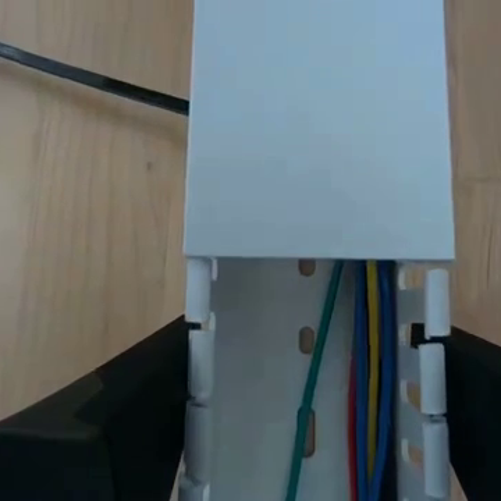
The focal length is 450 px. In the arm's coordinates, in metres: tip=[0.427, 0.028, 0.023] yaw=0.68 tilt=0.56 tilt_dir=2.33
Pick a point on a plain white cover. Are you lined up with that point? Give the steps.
Plain white cover: at (317, 150)
Going straight down, the gripper lands at: (308, 335)
Offset right in the picture: about 0.001 m
Offset up in the picture: about 0.034 m
Picture right, in the arm's axes = (cos(yaw), sin(yaw)) = (cos(0.68), sin(0.68)) = (0.778, 0.629)
Picture up, in the arm's axes = (-sin(yaw), cos(yaw)) = (-0.629, 0.778)
Move = offset right * picture right + offset up * picture up = 0.001 * (0.778, 0.629) + 0.034 * (-0.629, 0.778) = (-0.021, 0.027) m
New position = tip + move = (0.427, 0.028) + (-0.021, 0.027) = (0.406, 0.055) m
Length of the move = sqrt((-0.021)^2 + 0.027^2) = 0.034 m
Lined up (within 0.02 m)? 0.034 >= 0.02, so no
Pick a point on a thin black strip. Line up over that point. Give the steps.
Thin black strip: at (148, 96)
Going straight down, the gripper lands at: (308, 335)
Offset right in the picture: about -0.047 m
Offset up in the picture: about 0.072 m
Picture right, in the arm's axes = (cos(yaw), sin(yaw)) = (cos(0.68), sin(0.68)) = (0.778, 0.629)
Picture up, in the arm's axes = (-sin(yaw), cos(yaw)) = (-0.629, 0.778)
Move = offset right * picture right + offset up * picture up = -0.047 * (0.778, 0.629) + 0.072 * (-0.629, 0.778) = (-0.082, 0.026) m
New position = tip + move = (0.427, 0.028) + (-0.082, 0.026) = (0.345, 0.054) m
Length of the move = sqrt((-0.082)^2 + 0.026^2) = 0.086 m
Lined up already (within 0.02 m)? 0.086 >= 0.02, so no
